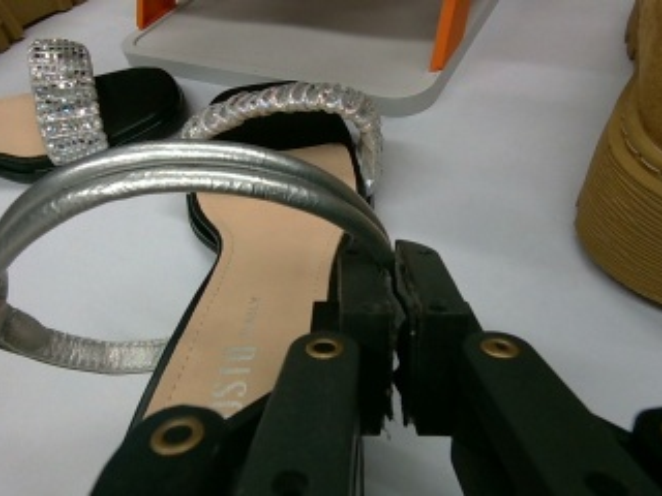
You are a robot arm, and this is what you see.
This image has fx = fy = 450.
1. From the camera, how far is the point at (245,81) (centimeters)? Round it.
28 cm
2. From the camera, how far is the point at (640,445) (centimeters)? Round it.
5 cm
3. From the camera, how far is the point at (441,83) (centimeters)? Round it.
25 cm
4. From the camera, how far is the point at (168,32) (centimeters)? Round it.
34 cm
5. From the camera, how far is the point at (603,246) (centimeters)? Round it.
16 cm
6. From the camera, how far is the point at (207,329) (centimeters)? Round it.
11 cm
